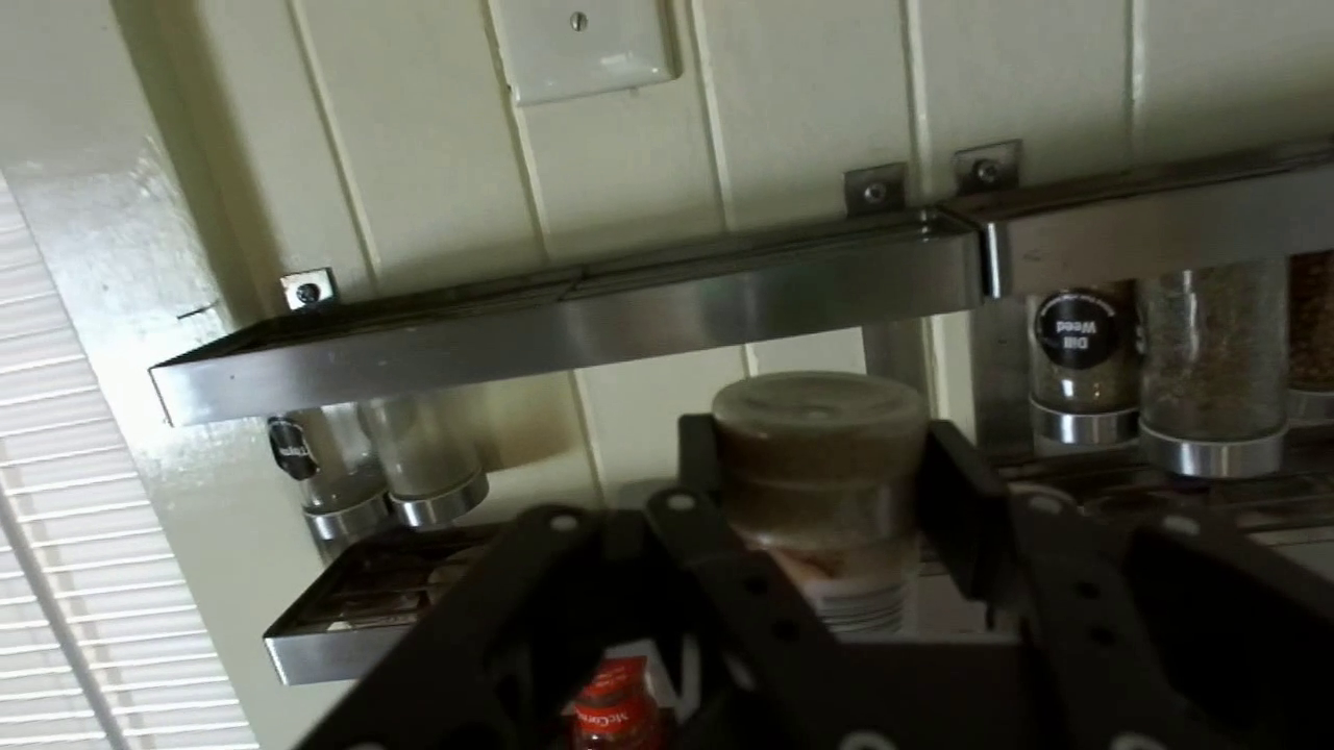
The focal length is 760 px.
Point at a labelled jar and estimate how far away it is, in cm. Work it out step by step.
Location: (414, 425)
Edges: (384, 471), (470, 440)
Size in pixels = sqrt((470 - 384)^2 + (471 - 440)^2) = 91 px
Physical size ≈ 4.0 cm
Depth = focal length * physical size / size in pixels = 760 * 4.0 / 91 = 33.4 cm
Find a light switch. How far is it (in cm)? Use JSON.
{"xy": [586, 48], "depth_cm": 31.3}
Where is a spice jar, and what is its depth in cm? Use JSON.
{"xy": [821, 430], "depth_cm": 15.0}
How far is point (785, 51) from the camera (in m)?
0.309
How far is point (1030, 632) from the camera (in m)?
0.095
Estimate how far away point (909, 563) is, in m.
0.162
